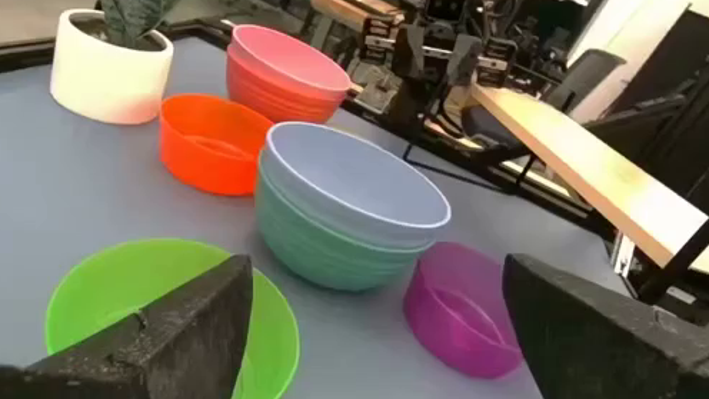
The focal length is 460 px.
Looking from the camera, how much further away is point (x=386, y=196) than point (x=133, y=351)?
about 13.8 inches
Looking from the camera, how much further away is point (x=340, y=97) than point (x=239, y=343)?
about 18.5 inches
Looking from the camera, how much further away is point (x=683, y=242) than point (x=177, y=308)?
about 10.4 inches
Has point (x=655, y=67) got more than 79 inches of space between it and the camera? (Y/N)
Y
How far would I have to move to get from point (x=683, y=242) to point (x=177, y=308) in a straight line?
about 14.8 inches
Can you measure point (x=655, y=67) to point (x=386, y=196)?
about 114.5 inches
